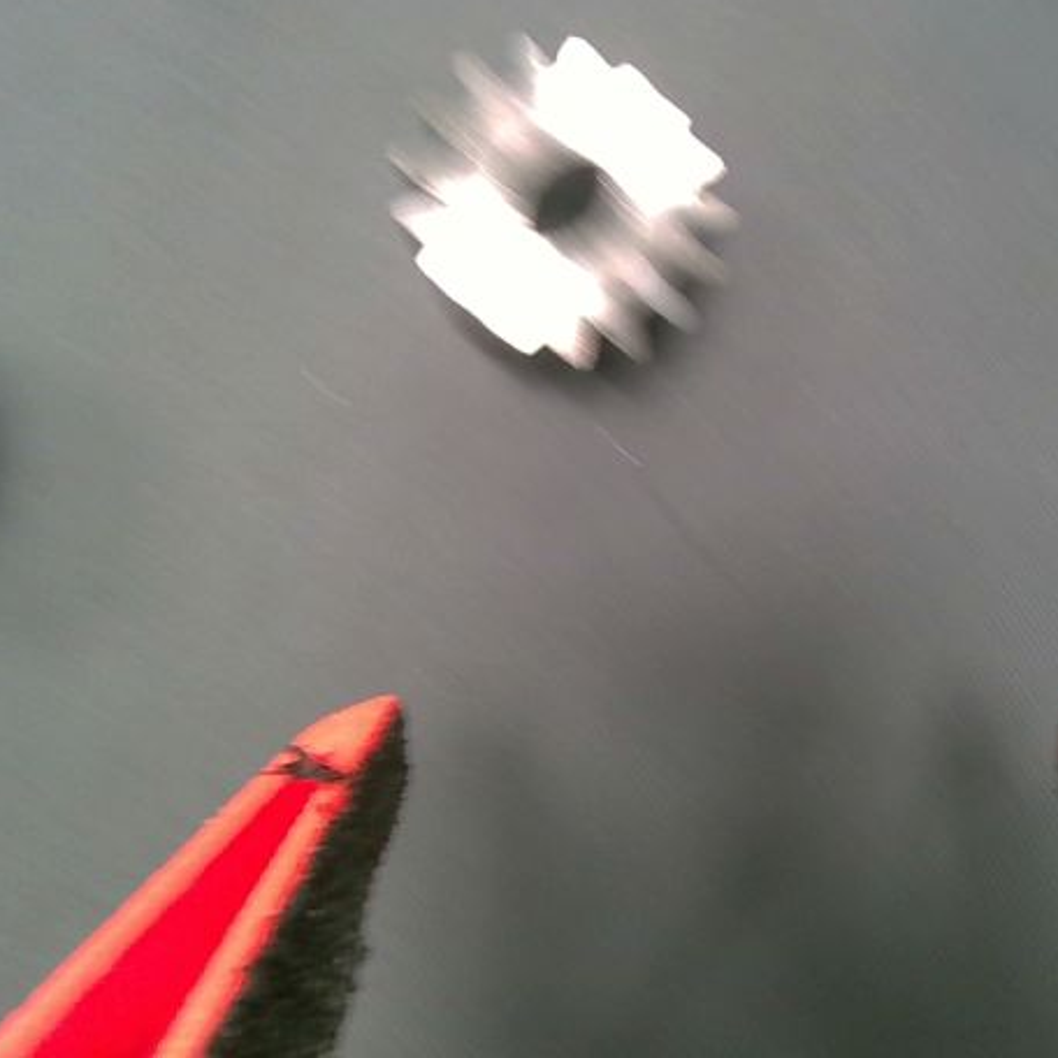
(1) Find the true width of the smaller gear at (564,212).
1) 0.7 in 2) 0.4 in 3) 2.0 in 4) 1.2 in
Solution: 3) 2.0 in
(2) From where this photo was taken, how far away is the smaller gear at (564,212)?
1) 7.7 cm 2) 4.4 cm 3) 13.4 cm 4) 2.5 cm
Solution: 3) 13.4 cm
